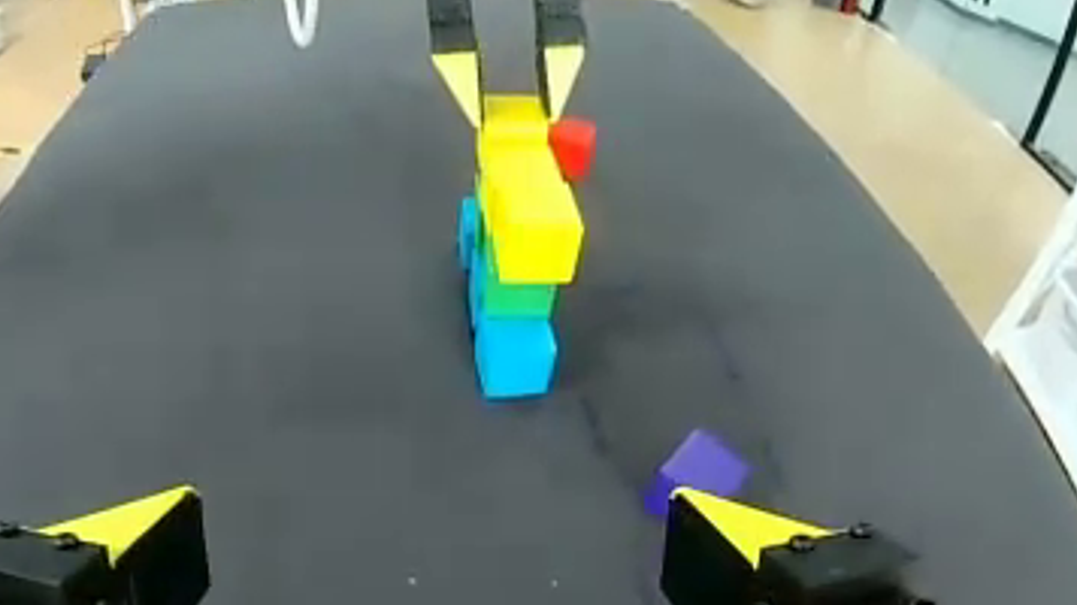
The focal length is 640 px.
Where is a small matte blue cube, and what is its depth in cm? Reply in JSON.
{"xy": [515, 349], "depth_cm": 27.6}
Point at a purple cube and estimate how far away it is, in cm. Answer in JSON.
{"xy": [703, 464], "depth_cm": 23.2}
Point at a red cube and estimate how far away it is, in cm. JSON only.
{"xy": [570, 137], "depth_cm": 41.3}
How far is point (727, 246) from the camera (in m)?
0.383
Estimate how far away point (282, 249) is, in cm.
36.1
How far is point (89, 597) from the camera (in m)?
0.063
